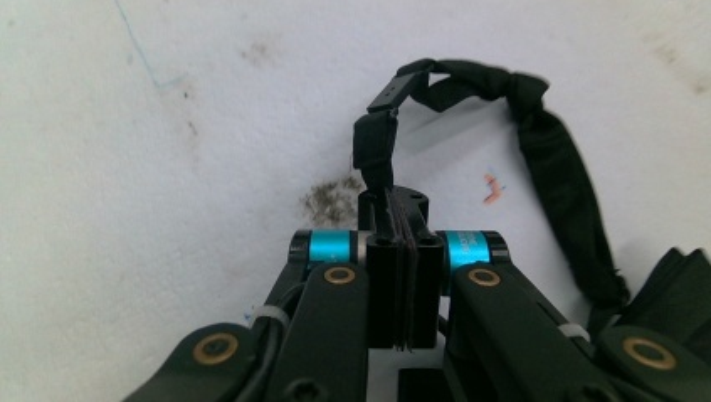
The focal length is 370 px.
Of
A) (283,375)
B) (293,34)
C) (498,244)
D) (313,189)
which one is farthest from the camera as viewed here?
(293,34)

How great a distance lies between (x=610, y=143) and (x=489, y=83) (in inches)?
1.99

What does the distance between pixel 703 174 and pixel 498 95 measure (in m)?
0.078

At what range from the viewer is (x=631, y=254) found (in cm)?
12.3

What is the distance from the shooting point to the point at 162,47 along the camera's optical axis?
153 millimetres

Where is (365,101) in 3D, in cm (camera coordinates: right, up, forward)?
(0.4, 3.9, 14.3)

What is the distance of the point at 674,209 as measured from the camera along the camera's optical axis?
12.7 cm

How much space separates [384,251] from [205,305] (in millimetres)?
73

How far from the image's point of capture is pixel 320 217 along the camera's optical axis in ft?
0.426

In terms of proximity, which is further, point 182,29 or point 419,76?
point 182,29

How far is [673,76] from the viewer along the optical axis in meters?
0.142

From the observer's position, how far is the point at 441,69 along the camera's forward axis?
11.6 centimetres

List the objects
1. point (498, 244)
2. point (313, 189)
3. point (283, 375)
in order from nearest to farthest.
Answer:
point (283, 375) < point (498, 244) < point (313, 189)

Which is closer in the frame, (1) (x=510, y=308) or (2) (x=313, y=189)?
(1) (x=510, y=308)

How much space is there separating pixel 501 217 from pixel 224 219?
99mm

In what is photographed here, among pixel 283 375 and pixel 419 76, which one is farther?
pixel 419 76

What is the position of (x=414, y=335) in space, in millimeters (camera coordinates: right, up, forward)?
(14, -31, 85)

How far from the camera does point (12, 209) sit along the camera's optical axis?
134 mm

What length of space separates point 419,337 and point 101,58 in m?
0.168

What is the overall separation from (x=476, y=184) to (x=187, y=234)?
4.15 inches

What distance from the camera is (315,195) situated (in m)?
0.132

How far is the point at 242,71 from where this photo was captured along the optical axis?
0.149m

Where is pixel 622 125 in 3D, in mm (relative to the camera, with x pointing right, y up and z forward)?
(101, 29, 137)
